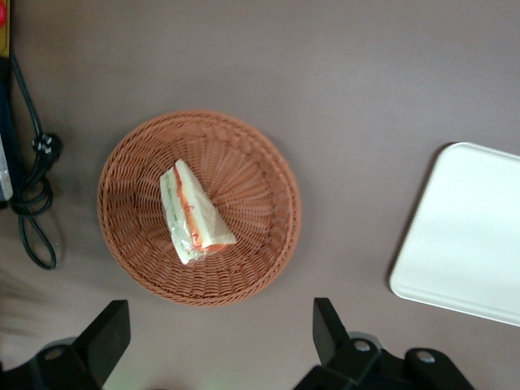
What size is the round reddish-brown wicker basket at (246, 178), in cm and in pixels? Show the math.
True span: about 29.3 cm
Opposite edges: (98, 208), (301, 208)
Span in the image = 301 - 98 = 203 px
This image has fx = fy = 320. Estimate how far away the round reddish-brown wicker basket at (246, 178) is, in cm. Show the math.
Distance = focal length * true span / span in the image = 320 * 29.3 / 203 = 46.2 cm
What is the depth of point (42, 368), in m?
0.10
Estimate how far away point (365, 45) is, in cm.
44.0
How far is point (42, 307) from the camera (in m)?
0.56
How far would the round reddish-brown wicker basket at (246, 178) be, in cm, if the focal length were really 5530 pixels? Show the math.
Distance = focal length * true span / span in the image = 5530 * 29.3 / 203 = 798.2 cm
